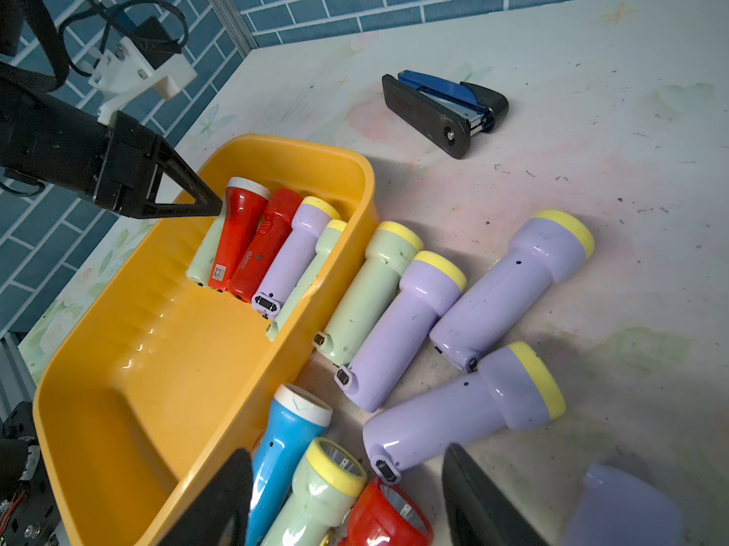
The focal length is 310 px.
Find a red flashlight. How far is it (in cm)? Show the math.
Pixel: (275, 228)
Edge pixels: (240, 299), (291, 190)
Apparent span = sqrt((291 - 240)^2 + (299 - 190)^2) = 120 px
Actual span ≈ 12.4 cm
Distance from the camera = focal length * actual span / apparent span = 310 * 12.4 / 120 = 32.0 cm
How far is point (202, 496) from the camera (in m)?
0.07
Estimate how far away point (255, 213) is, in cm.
34.0
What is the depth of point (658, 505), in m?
0.15
